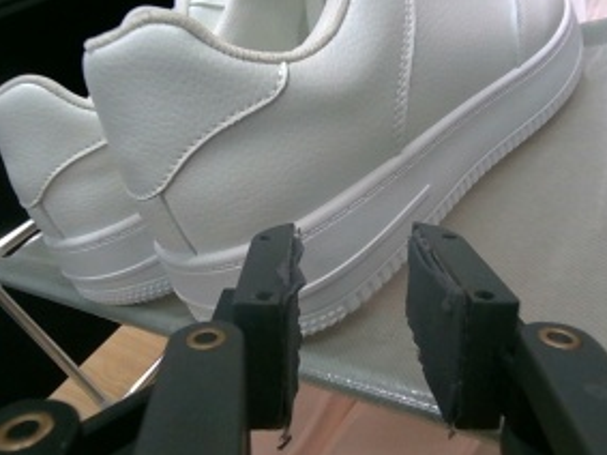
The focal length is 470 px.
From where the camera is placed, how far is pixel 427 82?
0.510 feet

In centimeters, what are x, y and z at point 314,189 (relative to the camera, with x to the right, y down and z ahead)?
(0.3, -1.1, 13.7)

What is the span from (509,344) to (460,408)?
0.014 m

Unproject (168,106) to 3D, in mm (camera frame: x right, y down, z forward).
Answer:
(-36, -32, 126)

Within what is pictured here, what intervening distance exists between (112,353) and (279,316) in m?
0.501

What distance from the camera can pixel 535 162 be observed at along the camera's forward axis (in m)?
0.191

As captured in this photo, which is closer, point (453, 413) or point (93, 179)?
point (453, 413)

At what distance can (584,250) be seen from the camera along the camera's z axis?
14.3cm

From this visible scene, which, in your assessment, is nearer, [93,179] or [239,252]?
[239,252]

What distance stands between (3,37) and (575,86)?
1.148 m

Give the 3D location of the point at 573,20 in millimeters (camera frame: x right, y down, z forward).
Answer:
(131, -100, 223)

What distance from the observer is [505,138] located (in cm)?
18.9

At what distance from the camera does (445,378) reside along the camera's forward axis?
0.080 meters

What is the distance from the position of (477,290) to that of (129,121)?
0.101m

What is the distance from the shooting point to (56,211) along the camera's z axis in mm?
179

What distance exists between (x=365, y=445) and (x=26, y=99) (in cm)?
24.9

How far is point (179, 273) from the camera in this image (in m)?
0.141

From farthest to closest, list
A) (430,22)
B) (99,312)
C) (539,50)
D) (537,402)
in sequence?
(99,312)
(539,50)
(430,22)
(537,402)

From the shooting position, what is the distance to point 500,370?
0.073m

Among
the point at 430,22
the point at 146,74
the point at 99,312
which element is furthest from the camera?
the point at 99,312

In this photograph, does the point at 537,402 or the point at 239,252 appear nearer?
the point at 537,402

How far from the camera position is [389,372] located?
5.01 inches

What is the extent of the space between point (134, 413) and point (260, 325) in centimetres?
2.2
